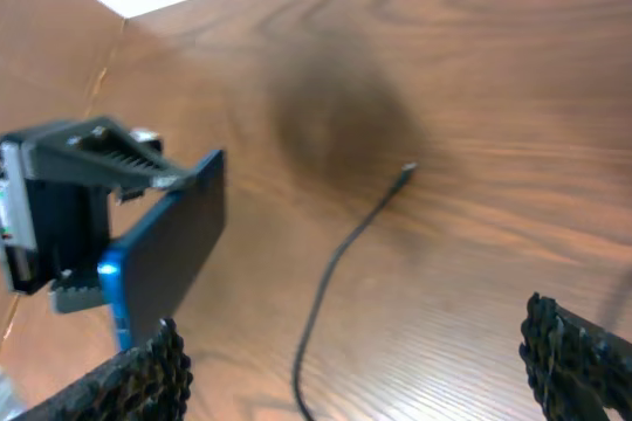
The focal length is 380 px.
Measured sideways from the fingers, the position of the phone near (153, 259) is 97 millimeters left.
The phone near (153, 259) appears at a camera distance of 194 millimeters.
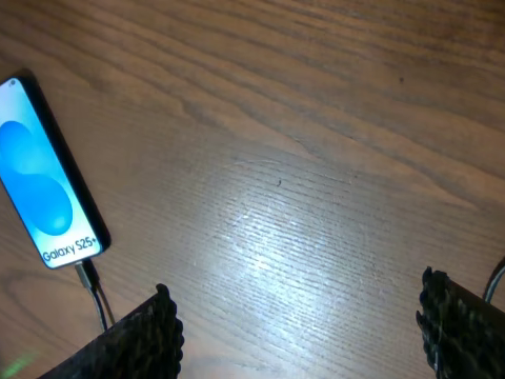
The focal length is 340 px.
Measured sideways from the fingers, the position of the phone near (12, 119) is 226 millimeters left.
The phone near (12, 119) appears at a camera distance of 275 millimeters.
